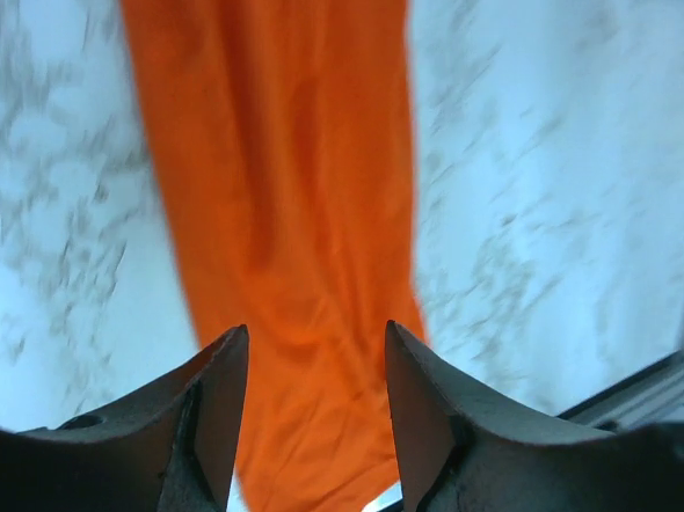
**How far should the hand move laterally to line up with the cloth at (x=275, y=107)? (in centimetres) Reply in plain English.**
2.0cm left, more or less.

**Suppose you drive the end effector forward by 5.8cm. Would you still come up short of the cloth?**
Yes.

